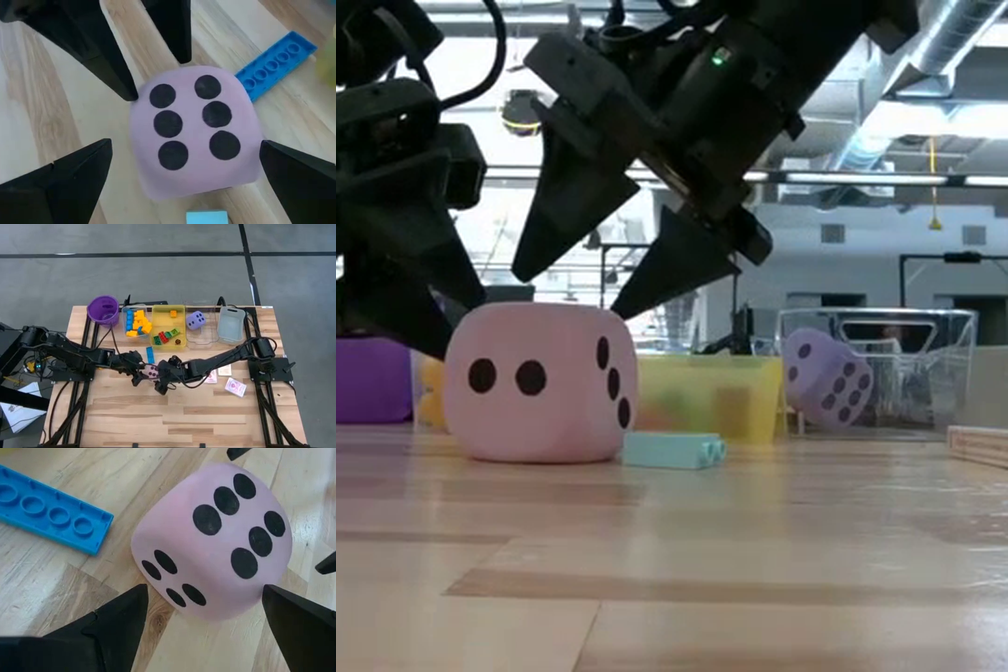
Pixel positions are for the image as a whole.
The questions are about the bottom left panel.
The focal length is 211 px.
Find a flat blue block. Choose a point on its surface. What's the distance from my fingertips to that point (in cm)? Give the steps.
Where the fingertips would meet: pixel (209, 593), depth ≈ 11.0 cm
Flat blue block: pixel (42, 506), depth ≈ 13.9 cm
Ahead = object depth - fingertip depth = 13.9 - 11.0 = 2.9 cm
Right of the fingertips ≈ -10.9 cm
Down from the fingertips ≈ -5.3 cm
Straight-line distance = √(ahead² + right² + down²) = √(2.9² + (-10.9)² + (-5.3)²) = 12.5 cm
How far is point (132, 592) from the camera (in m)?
0.093
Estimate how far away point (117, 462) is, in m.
0.184
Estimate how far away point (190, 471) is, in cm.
21.7
